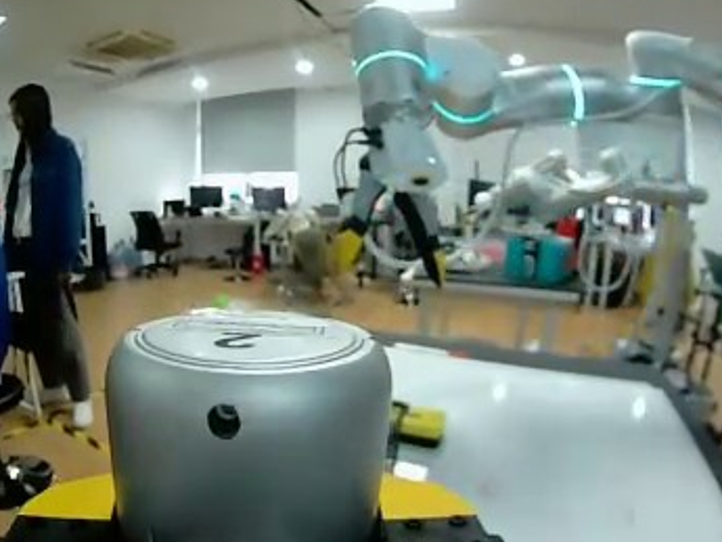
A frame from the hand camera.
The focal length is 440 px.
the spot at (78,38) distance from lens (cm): 304.9
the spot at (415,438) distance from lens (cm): 50.7
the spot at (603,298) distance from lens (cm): 442.1
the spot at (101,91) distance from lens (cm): 434.9
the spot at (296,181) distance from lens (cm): 534.8
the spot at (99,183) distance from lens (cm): 453.9
